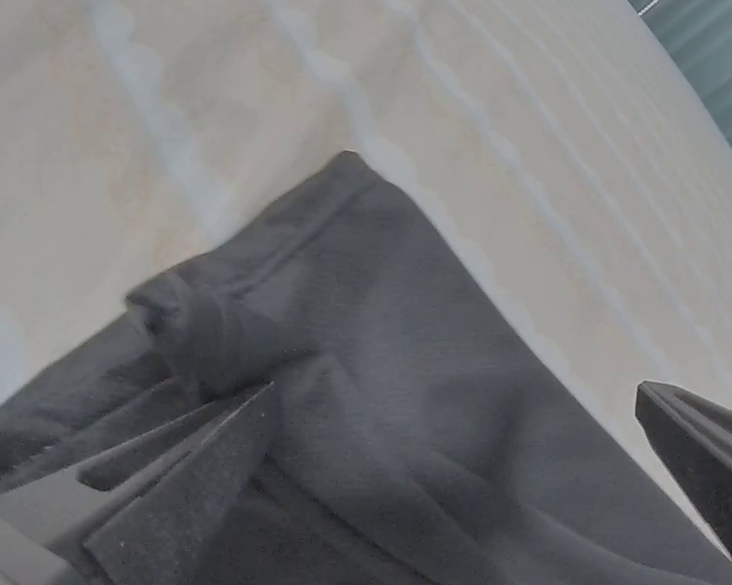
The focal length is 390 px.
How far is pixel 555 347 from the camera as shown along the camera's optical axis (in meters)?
0.17

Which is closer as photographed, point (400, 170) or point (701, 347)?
point (400, 170)

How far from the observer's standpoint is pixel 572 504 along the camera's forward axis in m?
0.13

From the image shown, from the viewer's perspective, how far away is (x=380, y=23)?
180 mm

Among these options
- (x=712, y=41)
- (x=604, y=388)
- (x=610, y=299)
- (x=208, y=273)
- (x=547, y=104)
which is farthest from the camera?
(x=712, y=41)

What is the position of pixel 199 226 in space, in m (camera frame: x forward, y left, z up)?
(0.119, 0.052, 0.019)

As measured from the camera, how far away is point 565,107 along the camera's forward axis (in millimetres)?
251

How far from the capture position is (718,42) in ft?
2.57

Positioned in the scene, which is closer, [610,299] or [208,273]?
[208,273]

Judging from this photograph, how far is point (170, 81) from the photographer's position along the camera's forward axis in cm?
12.4

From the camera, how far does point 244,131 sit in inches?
5.27

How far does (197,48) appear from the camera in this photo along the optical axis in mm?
132

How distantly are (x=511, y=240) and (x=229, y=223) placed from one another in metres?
0.13

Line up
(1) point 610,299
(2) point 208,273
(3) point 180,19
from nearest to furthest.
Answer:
(2) point 208,273
(3) point 180,19
(1) point 610,299

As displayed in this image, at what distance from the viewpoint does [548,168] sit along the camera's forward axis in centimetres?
21.2

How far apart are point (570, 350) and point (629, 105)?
353 millimetres

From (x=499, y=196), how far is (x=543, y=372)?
91 mm

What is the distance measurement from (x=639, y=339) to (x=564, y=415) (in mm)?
111

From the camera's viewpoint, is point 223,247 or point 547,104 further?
point 547,104

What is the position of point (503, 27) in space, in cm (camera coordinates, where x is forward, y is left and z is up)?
(24.9, -10.3, 21.1)

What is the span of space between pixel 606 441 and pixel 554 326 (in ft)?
0.19

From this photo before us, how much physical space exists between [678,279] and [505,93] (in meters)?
0.21

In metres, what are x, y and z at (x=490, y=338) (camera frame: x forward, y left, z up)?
(0.138, -0.044, -0.018)
